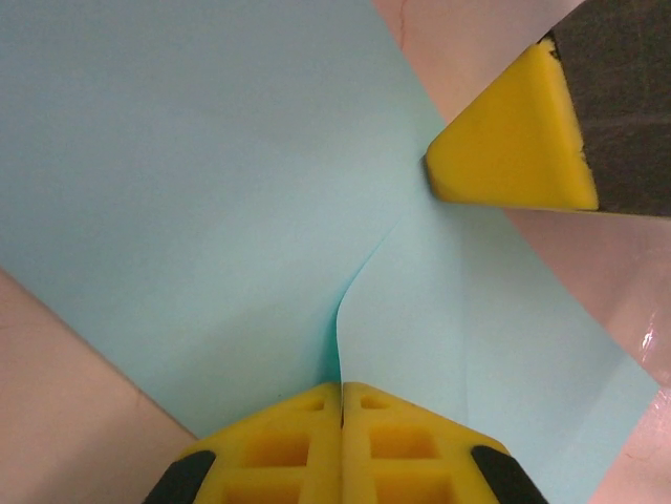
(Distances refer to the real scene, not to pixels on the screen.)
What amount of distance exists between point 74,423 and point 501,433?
0.115 m

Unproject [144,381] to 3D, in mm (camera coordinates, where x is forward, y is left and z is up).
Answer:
(77, 36, -25)

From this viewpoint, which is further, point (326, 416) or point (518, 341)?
point (518, 341)

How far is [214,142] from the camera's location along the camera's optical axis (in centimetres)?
8.5

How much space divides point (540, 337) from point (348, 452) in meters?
0.100

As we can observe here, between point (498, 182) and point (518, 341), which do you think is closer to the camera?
point (498, 182)

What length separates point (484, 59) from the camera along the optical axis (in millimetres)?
127

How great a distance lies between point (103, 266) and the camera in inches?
2.93

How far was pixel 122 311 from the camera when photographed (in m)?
0.076

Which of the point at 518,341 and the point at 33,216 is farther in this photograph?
the point at 518,341

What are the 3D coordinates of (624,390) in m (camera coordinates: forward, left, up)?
(0.164, -0.116, -0.056)

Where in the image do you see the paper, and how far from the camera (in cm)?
[211,179], 8.5 cm

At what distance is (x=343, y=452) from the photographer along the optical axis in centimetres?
6.3

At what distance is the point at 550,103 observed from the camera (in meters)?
0.079

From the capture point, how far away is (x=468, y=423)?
0.120 m

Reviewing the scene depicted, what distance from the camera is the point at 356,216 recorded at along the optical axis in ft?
0.336

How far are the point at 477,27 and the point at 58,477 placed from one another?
15.2cm

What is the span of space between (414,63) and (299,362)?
3.34 inches
